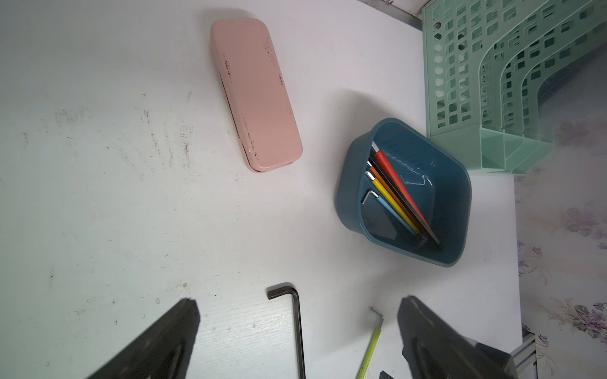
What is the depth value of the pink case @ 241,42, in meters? Close to 0.242 m.
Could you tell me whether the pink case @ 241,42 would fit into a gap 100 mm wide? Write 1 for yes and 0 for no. 1
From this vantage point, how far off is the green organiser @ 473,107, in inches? Depth: 14.3 in.
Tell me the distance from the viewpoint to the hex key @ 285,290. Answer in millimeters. Roughly 278 mm.
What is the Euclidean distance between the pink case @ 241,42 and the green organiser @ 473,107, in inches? About 15.0 in apart.
